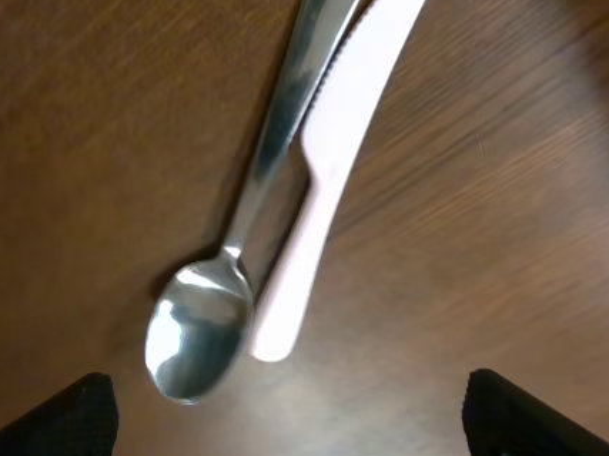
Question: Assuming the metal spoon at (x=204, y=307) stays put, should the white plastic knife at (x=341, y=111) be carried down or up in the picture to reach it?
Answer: Down

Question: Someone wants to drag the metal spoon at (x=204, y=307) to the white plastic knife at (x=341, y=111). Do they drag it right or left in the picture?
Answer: Right

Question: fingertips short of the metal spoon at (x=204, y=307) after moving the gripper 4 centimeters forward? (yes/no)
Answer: Yes

